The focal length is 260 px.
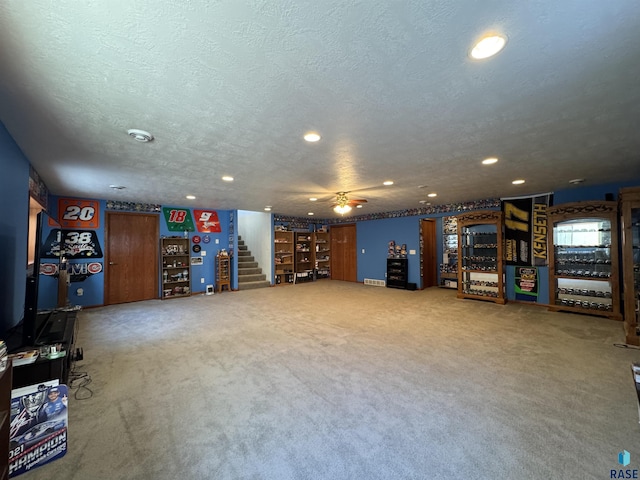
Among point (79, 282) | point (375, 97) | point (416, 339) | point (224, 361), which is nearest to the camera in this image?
point (375, 97)

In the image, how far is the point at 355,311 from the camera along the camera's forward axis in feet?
17.0

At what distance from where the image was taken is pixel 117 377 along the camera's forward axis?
8.68 ft

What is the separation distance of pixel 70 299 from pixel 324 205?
6.07 meters

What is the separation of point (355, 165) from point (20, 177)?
3.89 m

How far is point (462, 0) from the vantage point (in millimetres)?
1114

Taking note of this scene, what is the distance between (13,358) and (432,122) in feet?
12.6

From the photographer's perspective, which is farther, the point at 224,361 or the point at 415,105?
the point at 224,361

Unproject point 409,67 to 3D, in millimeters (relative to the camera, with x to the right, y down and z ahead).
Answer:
(539, -1038, 1540)

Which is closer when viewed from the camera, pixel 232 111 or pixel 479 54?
pixel 479 54

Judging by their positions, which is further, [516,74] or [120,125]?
[120,125]

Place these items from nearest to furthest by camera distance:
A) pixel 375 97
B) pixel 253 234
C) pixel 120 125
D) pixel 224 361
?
1. pixel 375 97
2. pixel 120 125
3. pixel 224 361
4. pixel 253 234

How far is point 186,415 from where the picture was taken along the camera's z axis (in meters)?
2.05

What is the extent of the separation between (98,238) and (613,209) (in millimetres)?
10412

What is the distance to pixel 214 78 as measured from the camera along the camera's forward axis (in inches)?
64.6

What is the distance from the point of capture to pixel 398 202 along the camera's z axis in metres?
6.51

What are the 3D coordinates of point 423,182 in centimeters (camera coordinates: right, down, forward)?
(180, -100, 444)

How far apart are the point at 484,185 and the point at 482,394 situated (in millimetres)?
3831

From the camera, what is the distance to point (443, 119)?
2.22 m

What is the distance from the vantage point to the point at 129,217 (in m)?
6.35

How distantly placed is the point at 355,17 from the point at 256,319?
14.8 feet

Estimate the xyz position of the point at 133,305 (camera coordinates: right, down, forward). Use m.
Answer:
(-4.34, 1.53, 5.96)

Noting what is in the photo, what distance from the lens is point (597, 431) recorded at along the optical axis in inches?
71.7
